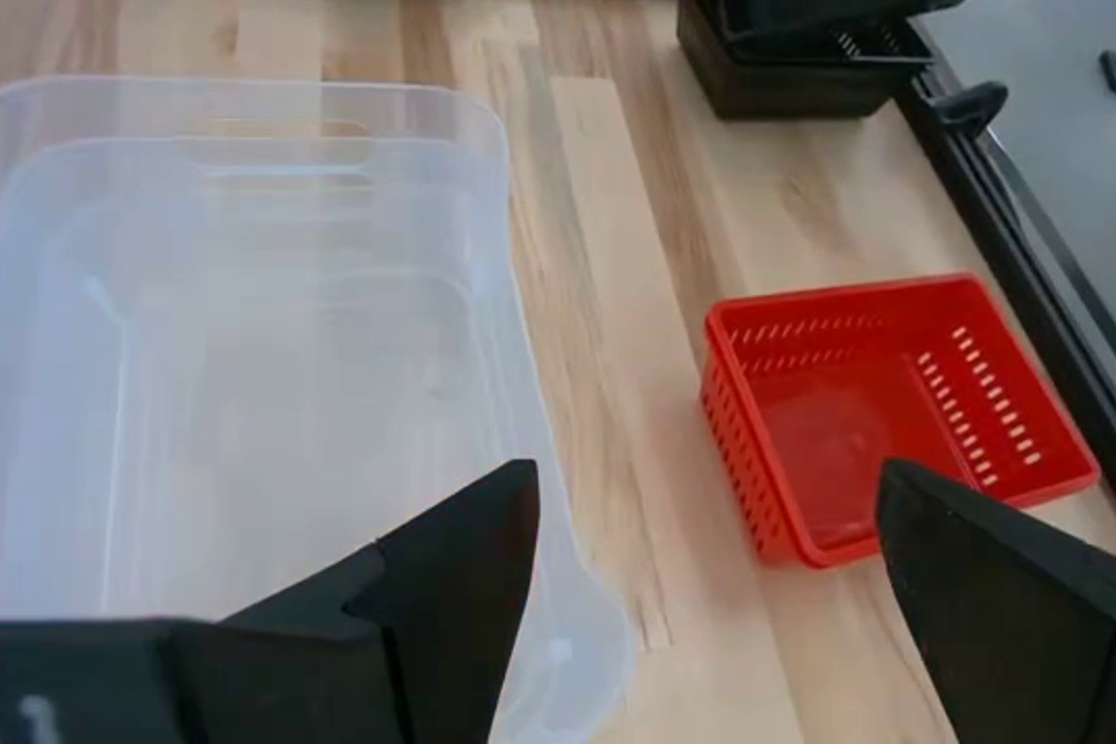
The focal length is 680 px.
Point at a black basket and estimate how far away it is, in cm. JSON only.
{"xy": [826, 71], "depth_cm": 42.8}
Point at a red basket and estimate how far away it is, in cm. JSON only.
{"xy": [871, 373], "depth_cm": 36.0}
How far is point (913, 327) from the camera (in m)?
0.350
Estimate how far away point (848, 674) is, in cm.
28.5
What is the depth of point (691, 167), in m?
0.417
